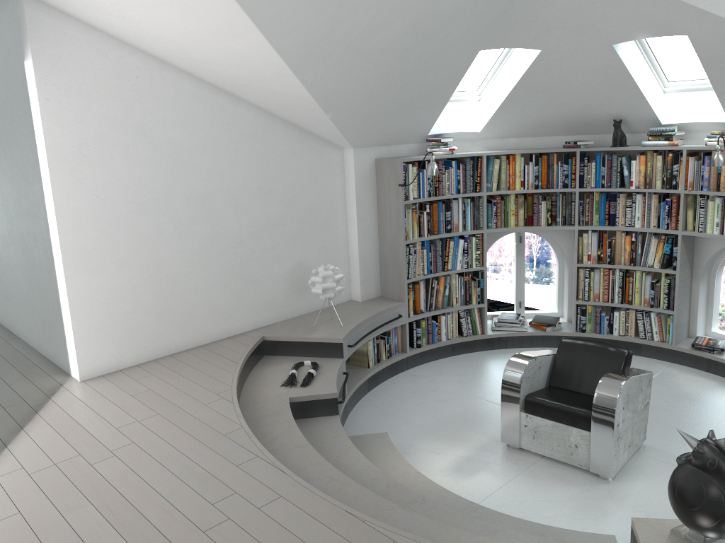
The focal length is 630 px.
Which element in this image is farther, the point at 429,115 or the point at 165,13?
the point at 429,115

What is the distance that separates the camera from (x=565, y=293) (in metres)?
6.84

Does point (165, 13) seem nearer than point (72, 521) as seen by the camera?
No

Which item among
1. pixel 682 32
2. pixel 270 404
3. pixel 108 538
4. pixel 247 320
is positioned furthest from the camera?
pixel 247 320

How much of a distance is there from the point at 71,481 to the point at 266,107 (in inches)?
124

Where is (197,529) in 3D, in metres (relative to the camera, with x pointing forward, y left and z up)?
(2.74, 0.72, -1.21)

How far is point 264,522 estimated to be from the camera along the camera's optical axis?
2.77 meters

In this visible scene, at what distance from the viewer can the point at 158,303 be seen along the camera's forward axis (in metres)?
4.79

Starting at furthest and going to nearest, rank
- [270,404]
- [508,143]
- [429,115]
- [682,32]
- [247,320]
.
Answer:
[508,143] → [429,115] → [247,320] → [682,32] → [270,404]

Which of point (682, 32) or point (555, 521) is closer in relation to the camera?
point (555, 521)

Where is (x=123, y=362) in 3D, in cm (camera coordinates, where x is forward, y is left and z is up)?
(466, 177, -82)

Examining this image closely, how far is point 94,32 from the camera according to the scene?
13.9ft

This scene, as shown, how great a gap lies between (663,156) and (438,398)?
9.99 feet

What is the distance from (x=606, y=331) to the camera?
251 inches

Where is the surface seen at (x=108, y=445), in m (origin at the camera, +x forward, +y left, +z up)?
(3.53, 1.43, -1.08)

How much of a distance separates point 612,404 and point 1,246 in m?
5.03

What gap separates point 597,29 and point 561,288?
2.95 m

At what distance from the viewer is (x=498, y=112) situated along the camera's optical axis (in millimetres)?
6025

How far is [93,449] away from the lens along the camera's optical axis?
3.49m

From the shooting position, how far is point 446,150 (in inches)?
239

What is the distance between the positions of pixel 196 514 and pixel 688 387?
446 centimetres

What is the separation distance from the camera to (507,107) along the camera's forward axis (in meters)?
5.95

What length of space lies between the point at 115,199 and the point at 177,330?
44.6 inches
